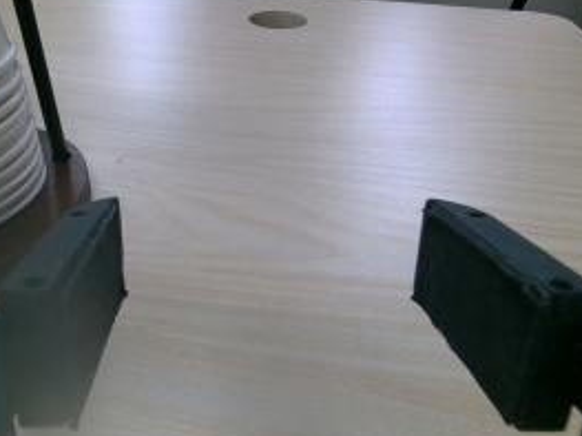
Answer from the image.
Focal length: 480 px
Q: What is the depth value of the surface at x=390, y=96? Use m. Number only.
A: 0.300
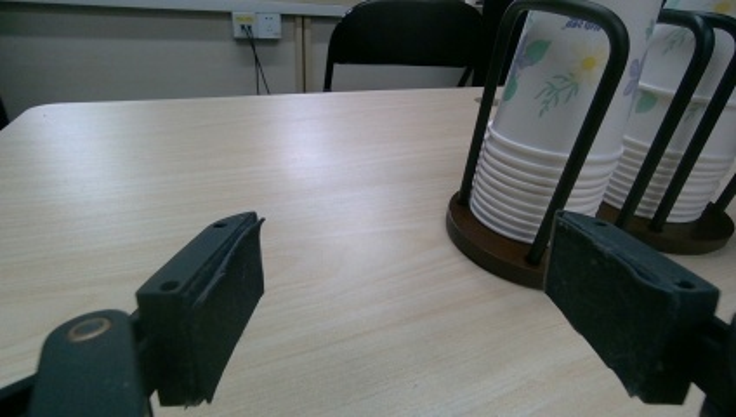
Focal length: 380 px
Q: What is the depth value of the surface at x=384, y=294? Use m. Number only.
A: 0.189
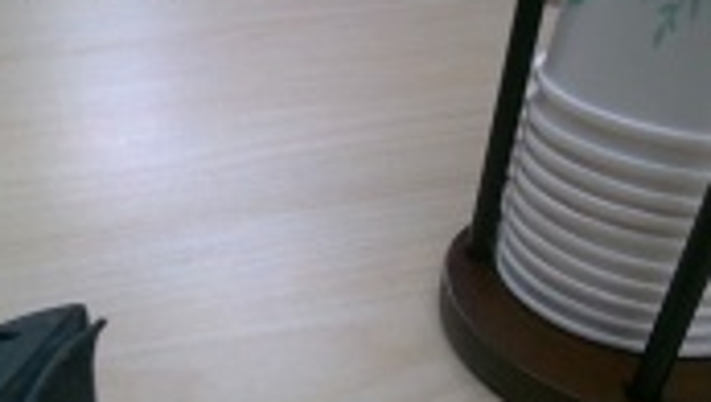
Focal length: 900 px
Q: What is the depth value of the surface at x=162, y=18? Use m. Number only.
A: 0.451
